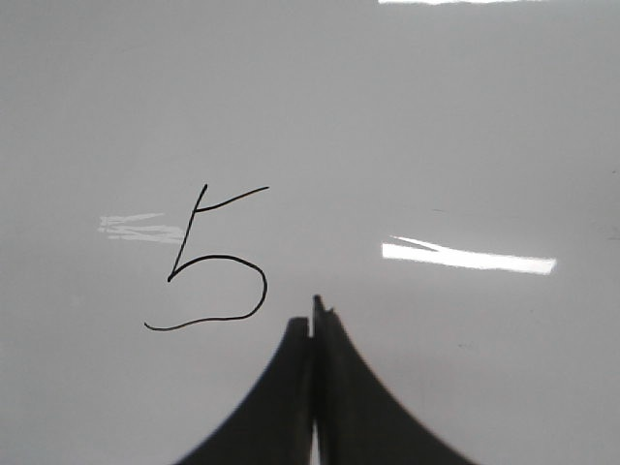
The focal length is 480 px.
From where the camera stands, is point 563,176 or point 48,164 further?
point 48,164

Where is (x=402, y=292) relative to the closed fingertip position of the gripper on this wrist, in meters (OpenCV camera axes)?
(0.071, 0.023, 0.253)

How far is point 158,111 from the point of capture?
43.5cm

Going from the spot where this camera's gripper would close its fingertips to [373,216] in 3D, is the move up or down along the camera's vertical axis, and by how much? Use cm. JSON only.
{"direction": "up", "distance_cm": 3.6}

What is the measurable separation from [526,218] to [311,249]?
0.541 feet

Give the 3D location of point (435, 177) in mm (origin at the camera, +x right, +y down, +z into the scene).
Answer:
(101, -34, 377)

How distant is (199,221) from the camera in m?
0.414

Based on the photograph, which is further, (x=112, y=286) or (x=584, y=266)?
(x=112, y=286)

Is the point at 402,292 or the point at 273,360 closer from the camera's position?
the point at 273,360

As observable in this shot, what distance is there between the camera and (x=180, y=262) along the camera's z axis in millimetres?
413

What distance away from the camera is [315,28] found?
1.357 ft

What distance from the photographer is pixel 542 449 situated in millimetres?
335

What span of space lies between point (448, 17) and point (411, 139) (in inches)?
4.13

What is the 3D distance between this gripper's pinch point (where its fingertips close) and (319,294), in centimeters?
26.8

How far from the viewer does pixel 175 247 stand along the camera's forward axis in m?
0.416

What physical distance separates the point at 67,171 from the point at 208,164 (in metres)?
0.141

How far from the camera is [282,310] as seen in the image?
1.274 feet

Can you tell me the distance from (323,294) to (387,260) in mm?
58

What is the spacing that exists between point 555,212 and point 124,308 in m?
0.359

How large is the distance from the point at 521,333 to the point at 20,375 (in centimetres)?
42.8

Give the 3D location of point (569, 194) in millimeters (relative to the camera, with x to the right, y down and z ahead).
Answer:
(193, -20, 355)

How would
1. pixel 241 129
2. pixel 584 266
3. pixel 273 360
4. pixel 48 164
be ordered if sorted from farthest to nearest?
pixel 48 164, pixel 241 129, pixel 584 266, pixel 273 360

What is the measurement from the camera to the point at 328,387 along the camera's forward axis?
8.3 centimetres

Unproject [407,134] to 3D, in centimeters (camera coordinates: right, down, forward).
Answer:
(8.1, -7.0, 38.6)

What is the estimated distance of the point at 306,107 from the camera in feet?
1.335

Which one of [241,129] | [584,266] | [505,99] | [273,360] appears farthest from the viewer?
[241,129]

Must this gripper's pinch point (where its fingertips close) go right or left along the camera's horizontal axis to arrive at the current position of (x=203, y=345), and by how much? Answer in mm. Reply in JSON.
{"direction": "left", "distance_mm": 89}
